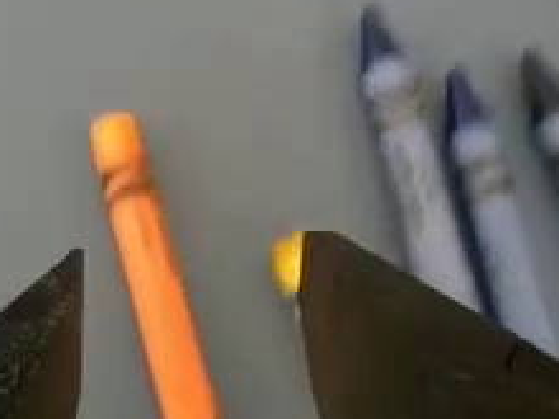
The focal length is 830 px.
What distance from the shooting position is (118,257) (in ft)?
0.46

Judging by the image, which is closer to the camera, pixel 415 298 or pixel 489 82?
pixel 415 298

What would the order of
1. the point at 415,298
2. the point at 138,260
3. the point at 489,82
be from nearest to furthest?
the point at 415,298
the point at 138,260
the point at 489,82

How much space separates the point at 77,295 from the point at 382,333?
31 mm

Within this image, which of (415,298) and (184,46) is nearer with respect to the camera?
(415,298)

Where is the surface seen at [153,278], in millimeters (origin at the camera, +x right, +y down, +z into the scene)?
(-21, 11, 135)

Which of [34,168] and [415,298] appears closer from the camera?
[415,298]

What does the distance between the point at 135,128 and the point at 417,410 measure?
0.08 meters

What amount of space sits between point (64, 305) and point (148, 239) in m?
0.06

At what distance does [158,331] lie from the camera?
0.13 metres

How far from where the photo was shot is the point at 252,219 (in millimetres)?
146

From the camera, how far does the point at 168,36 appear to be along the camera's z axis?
0.15 meters

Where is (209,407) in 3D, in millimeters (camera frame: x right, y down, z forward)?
(-11, 31, 133)

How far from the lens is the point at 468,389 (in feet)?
0.24

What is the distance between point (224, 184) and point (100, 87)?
2.9 centimetres

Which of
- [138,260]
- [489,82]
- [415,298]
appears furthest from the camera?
[489,82]

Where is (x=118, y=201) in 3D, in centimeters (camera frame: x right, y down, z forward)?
(-2.7, -0.1, 13.7)

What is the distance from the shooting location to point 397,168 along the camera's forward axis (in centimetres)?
14.5

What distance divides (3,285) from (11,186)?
1.8cm

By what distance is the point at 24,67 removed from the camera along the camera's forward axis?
5.73 inches

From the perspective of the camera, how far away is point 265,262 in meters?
0.14

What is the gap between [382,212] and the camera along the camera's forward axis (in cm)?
14.9
